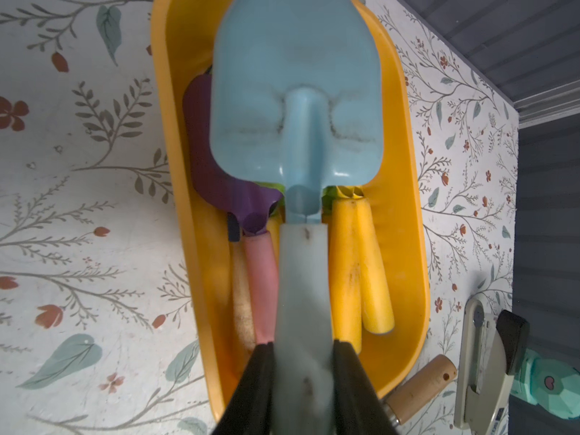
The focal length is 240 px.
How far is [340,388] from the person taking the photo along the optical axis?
0.072 metres

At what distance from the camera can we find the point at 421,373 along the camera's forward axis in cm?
24.7

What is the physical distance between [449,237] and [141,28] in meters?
0.363

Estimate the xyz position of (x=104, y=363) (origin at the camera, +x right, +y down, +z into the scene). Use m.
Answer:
(-0.106, 0.079, 0.145)

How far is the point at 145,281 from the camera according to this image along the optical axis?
155 millimetres

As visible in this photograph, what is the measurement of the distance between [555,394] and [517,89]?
44.8cm

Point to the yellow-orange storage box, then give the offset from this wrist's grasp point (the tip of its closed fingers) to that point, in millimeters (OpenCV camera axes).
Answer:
(404, 233), offset (85, -38, 91)

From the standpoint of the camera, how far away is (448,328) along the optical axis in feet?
0.992

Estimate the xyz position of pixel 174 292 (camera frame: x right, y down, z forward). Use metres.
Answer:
(-0.075, 0.046, 0.162)

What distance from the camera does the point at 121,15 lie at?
15.3 cm

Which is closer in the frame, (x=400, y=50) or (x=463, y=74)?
(x=400, y=50)

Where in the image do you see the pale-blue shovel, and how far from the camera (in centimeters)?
(297, 94), 8.5 centimeters

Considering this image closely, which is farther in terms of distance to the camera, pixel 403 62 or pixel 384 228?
pixel 403 62

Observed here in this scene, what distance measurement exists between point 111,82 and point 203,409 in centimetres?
20.4

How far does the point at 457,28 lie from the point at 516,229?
0.358 metres

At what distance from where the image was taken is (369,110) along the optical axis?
96 mm

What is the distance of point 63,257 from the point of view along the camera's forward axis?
0.138m

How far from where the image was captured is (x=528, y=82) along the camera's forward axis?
40.4 centimetres

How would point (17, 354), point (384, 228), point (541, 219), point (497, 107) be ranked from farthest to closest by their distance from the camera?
point (541, 219)
point (497, 107)
point (384, 228)
point (17, 354)
